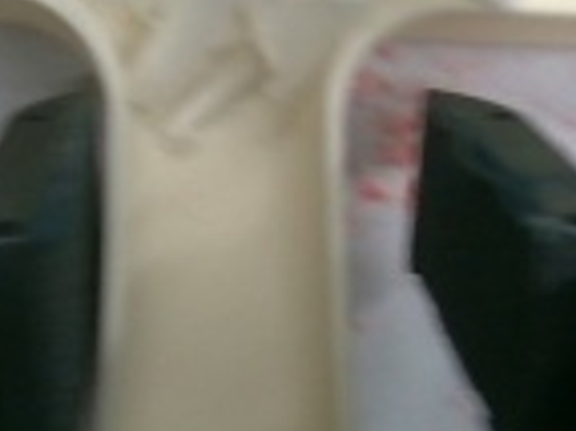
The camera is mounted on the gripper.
Prompt: Where along the depth axis is the surface at (x=14, y=54), counting from the camera?
[A] 1.5 in
[B] 4.2 in
[C] 2.5 in
Response: [B] 4.2 in

Prompt: Where along the depth axis is the surface at (x=279, y=38), counting from the camera?
[A] 3.7 in
[B] 8.1 in
[C] 12.0 in
[D] 5.4 in
Response: [A] 3.7 in

Prompt: Where along the depth axis is the surface at (x=159, y=316), counting from the camera?
[A] 3.7 in
[B] 10.6 in
[C] 6.3 in
[D] 2.2 in
Response: [A] 3.7 in

Prompt: Where along the depth axis is the surface at (x=122, y=215), counting from the camera?
[A] 3.5 in
[B] 7.0 in
Response: [A] 3.5 in

Prompt: Where along the depth axis is the surface at (x=497, y=118), counting from the camera?
[A] 3.5 in
[B] 2.1 in
Response: [A] 3.5 in

Prompt: Where along the depth axis is the surface at (x=82, y=211), counting from the camera?
[A] 0.9 in
[B] 5.6 in
[C] 1.6 in
[D] 3.0 in
Response: [D] 3.0 in

Prompt: What is the distance between the camera and the surface at (x=191, y=308)?
[A] 1.1 in
[B] 3.8 in
[C] 2.5 in
[D] 1.6 in
Response: [B] 3.8 in

Prompt: In the actual world, the surface at (x=191, y=308) is how far from the surface at (x=82, y=211)?
[A] 2.4 in
[B] 3.8 in
[C] 0.9 in
[D] 1.5 in
Response: [C] 0.9 in

